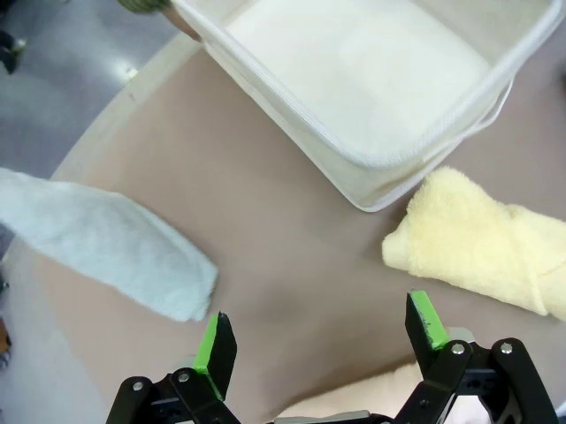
From the camera's point of view, is the teal towel at (x=106, y=243) or the yellow towel at (x=482, y=243) farther away?
=> The teal towel.
From the camera's point of view, is the surface at (x=495, y=320) or the surface at (x=159, y=52) farther away?
=> The surface at (x=159, y=52).
From the camera's point of view, is the surface at (x=462, y=369) or the surface at (x=38, y=333) farther away?
=> The surface at (x=38, y=333).
Estimate depth: the surface at (x=325, y=351). Roughly is fine.
=> Approximately 28 centimetres.
Tell me the distance from the camera to the surface at (x=147, y=267). Roughly is fine.
=> Approximately 26 centimetres.
I want to know how far the surface at (x=460, y=153) is from the camera. Roughly is fine.
=> Approximately 26 centimetres.
Roughly how far is the surface at (x=325, y=351) from the yellow towel at (x=482, y=243) in the actual scene? Roughly is fine.
=> Approximately 17 centimetres.
